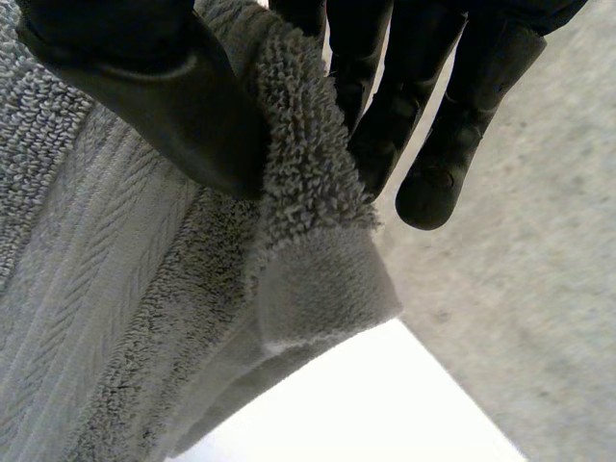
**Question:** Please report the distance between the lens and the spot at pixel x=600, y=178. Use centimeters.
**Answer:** 58.2 cm

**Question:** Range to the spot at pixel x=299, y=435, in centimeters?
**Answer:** 42.5 cm

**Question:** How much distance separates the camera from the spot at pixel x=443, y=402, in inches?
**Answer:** 25.0 in

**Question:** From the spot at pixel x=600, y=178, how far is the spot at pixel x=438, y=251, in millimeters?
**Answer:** 278 mm

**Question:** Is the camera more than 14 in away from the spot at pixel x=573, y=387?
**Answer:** Yep

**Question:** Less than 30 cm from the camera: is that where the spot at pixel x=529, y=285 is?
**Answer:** Nope

